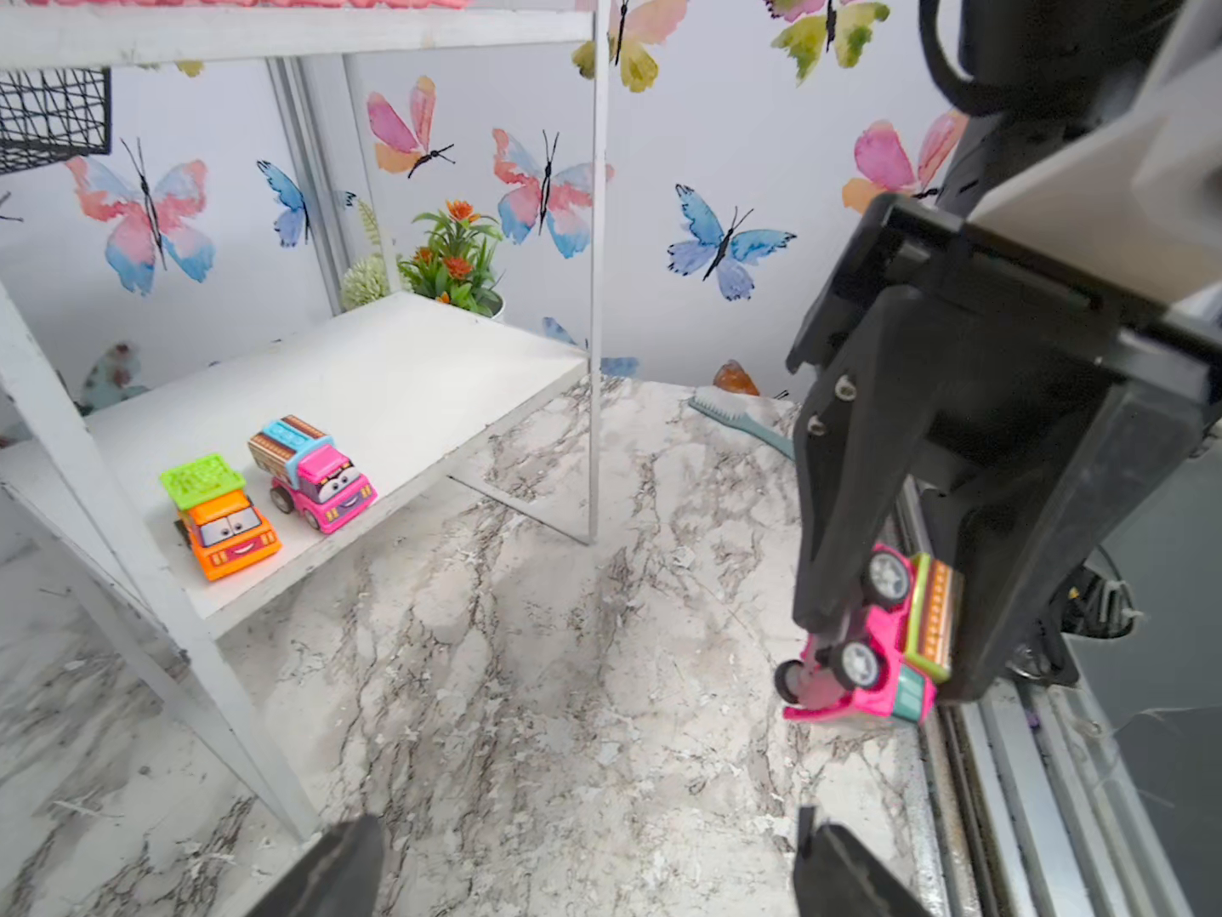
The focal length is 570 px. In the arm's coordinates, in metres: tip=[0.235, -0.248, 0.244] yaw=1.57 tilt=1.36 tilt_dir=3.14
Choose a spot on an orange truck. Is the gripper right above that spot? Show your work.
Orange truck: at (220, 530)
Going straight down, the gripper lands: below the picture
Gap right in the picture: about -0.147 m
Gap up in the picture: about 0.135 m
Picture right, in the arm's axes = (cos(yaw), sin(yaw)) = (cos(1.57), sin(1.57)) = (0.001, 1.000)
Picture up, in the arm's axes = (-sin(yaw), cos(yaw)) = (-1.000, 0.001)
Move = gap right * picture right + gap up * picture up = -0.147 * (0.001, 1.000) + 0.135 * (-1.000, 0.001) = (-0.135, -0.147) m
Goal = tip + move = (0.235, -0.248) + (-0.135, -0.147) = (0.100, -0.395) m
Distance to move = sqrt((-0.135)^2 + (-0.147)^2) = 0.200 m
Lined up (within 0.02 m)? 0.200 >= 0.02, so no
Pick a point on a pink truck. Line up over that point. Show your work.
Pink truck: at (311, 473)
Going straight down, the gripper lands: below the picture
Gap right in the picture: about -0.118 m
Gap up in the picture: about 0.162 m
Picture right, in the arm's axes = (cos(yaw), sin(yaw)) = (cos(1.57), sin(1.57)) = (0.001, 1.000)
Picture up, in the arm's axes = (-sin(yaw), cos(yaw)) = (-1.000, 0.001)
Move = gap right * picture right + gap up * picture up = -0.118 * (0.001, 1.000) + 0.162 * (-1.000, 0.001) = (-0.162, -0.118) m
Goal = tip + move = (0.235, -0.248) + (-0.162, -0.118) = (0.073, -0.366) m
Distance to move = sqrt((-0.162)^2 + (-0.118)^2) = 0.200 m
Already lined up (within 0.02 m)? 0.200 >= 0.02, so no
